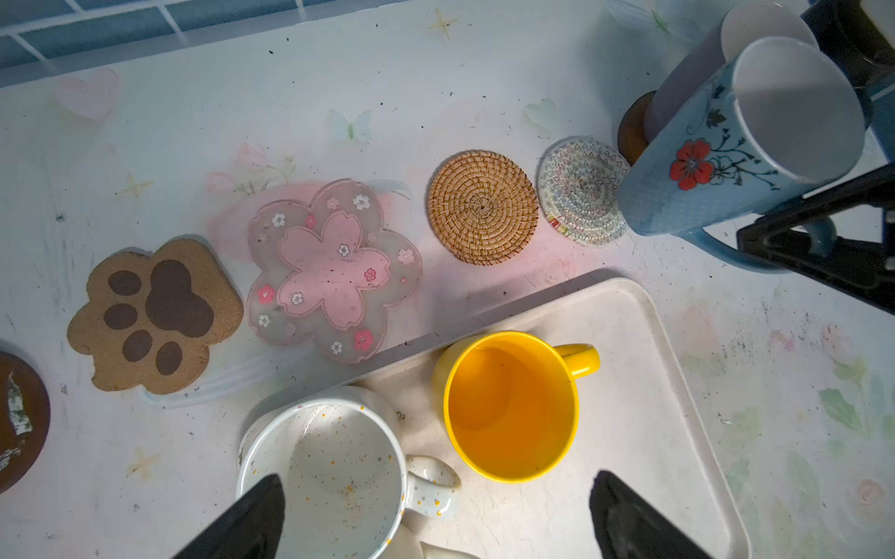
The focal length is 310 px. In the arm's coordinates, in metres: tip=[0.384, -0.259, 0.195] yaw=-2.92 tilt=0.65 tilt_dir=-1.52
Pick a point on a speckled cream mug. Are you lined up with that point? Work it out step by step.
Speckled cream mug: at (327, 441)
Spot straight below the gripper: (412, 395)
Offset right in the picture ≈ -0.067 m
Offset up in the picture ≈ -0.031 m
Picture right, in the arm's axes = (cos(yaw), sin(yaw)) = (cos(-2.92), sin(-2.92)) = (-0.976, -0.220)
Picture up, in the arm's axes = (-sin(yaw), cos(yaw)) = (0.220, -0.976)
Move = offset right × picture right + offset up × picture up = -0.067 × (-0.976, -0.220) + (-0.031) × (0.220, -0.976) = (0.059, 0.045) m
Target = tip + move = (0.384, -0.259) + (0.059, 0.045) = (0.443, -0.214) m
Distance to move = √(0.059² + 0.045²) = 0.074 m
Lined up (within 0.02 m)? 0.074 ≥ 0.02, so no
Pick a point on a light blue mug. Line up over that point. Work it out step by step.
Light blue mug: at (713, 160)
Spot straight below the gripper: (412, 395)
Offset right in the picture ≈ 0.159 m
Offset up in the picture ≈ 0.131 m
Picture right, in the arm's axes = (cos(yaw), sin(yaw)) = (cos(-2.92), sin(-2.92)) = (-0.976, -0.220)
Picture up, in the arm's axes = (-sin(yaw), cos(yaw)) = (0.220, -0.976)
Move = offset right × picture right + offset up × picture up = 0.159 × (-0.976, -0.220) + 0.131 × (0.220, -0.976) = (-0.126, -0.163) m
Target = tip + move = (0.384, -0.259) + (-0.126, -0.163) = (0.258, -0.422) m
Distance to move = √((-0.126)² + (-0.163)²) = 0.206 m
Lined up before moving (within 0.02 m)? 0.206 ≥ 0.02, so no
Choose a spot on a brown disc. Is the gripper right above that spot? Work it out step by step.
Brown disc: at (483, 196)
Spot straight below the gripper: (412, 395)
Offset right in the picture ≈ 0.066 m
Offset up in the picture ≈ 0.172 m
Picture right, in the arm's axes = (cos(yaw), sin(yaw)) = (cos(-2.92), sin(-2.92)) = (-0.976, -0.220)
Picture up, in the arm's axes = (-sin(yaw), cos(yaw)) = (0.220, -0.976)
Move = offset right × picture right + offset up × picture up = 0.066 × (-0.976, -0.220) + 0.172 × (0.220, -0.976) = (-0.027, -0.182) m
Target = tip + move = (0.384, -0.259) + (-0.027, -0.182) = (0.357, -0.441) m
Distance to move = √((-0.027)² + (-0.182)²) = 0.184 m
Lined up (within 0.02 m)? 0.184 ≥ 0.02, so no
